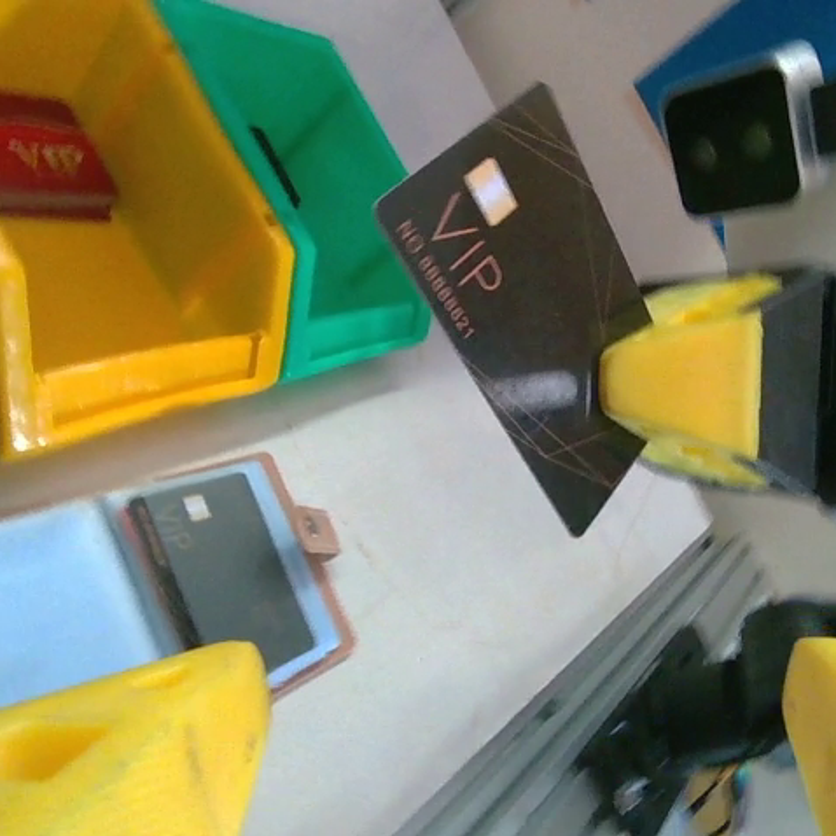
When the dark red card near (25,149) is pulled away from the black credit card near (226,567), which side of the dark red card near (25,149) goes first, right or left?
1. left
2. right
1. left

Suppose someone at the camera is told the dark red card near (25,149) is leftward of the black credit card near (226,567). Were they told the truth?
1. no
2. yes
2. yes

